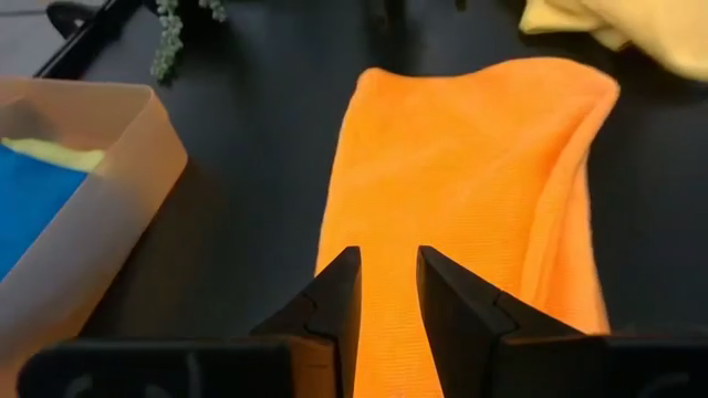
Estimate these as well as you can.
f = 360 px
If someone blew on the blue towel seen at (40, 184) from the side facing the middle of the photo, which way would it drift in the image, right or left? Answer: Left
If one sentence says the blue towel seen at (40, 184) is not left of centre and another says the blue towel seen at (40, 184) is not right of centre, which sentence is correct, the first or the second? Answer: The second
